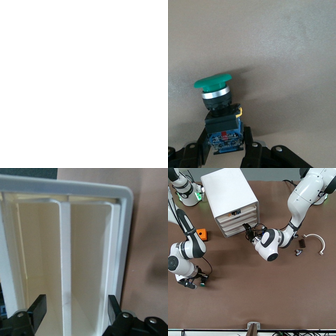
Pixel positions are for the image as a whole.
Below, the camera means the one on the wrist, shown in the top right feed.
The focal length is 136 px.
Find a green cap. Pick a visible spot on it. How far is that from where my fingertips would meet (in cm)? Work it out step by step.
Where the fingertips would meet: at (227, 133), depth: about 16.4 cm
Green cap: at (213, 82), depth: about 12.4 cm
Ahead = object depth - fingertip depth = 12.4 - 16.4 = -4.0 cm
Right of the fingertips: about -1.0 cm
Down from the fingertips: about -6.2 cm
Straight-line distance = sqrt(ahead^2 + right^2 + down^2) = sqrt((-4.0)^2 + (-1.0)^2 + (-6.2)^2) = 7.4 cm
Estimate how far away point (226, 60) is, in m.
0.153
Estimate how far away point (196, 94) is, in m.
0.165
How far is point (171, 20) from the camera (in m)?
0.152
